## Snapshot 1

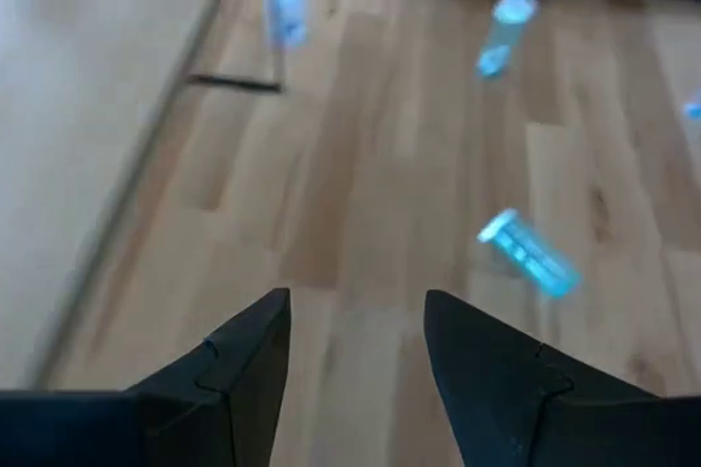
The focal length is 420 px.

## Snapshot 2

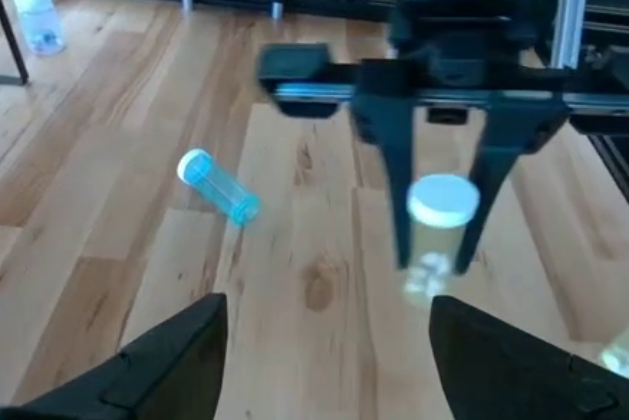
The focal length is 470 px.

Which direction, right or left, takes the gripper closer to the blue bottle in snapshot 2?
left

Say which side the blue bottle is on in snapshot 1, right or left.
right

